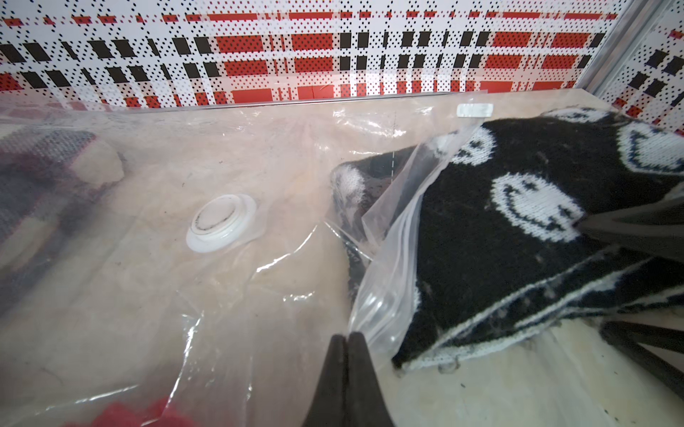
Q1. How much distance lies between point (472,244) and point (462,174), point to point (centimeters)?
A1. 6.3

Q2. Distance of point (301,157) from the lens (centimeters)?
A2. 31.0

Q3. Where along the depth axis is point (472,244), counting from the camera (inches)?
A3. 6.3

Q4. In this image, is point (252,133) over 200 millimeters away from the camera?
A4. Yes

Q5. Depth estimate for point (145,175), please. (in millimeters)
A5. 282

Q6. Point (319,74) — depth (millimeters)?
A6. 436

